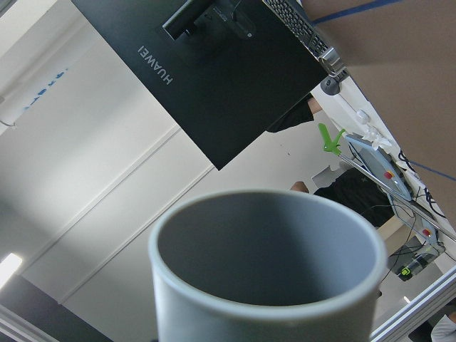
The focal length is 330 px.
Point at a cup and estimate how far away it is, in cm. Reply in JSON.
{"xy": [264, 285], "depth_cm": 15.1}
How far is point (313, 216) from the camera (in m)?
0.134
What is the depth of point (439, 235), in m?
1.388
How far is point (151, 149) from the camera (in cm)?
264.6
